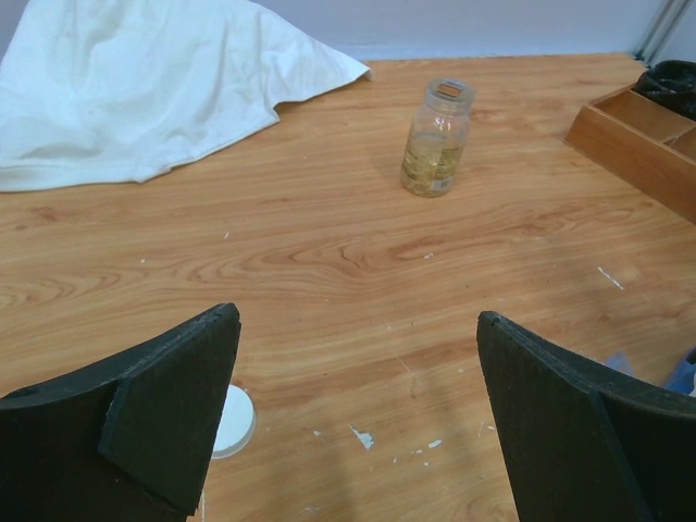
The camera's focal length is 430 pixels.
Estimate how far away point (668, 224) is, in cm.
41.2
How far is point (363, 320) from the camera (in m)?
0.30
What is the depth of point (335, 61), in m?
0.51
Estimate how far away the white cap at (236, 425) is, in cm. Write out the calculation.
Real size ≈ 3.5 cm
Edge pixels: (229, 455), (245, 392)
Size in the image = √((245 − 229)² + (455 − 392)²) = 65 px
Distance from the camera = focal length × real size / size in the image = 430 × 3.5 / 65 = 23.2 cm
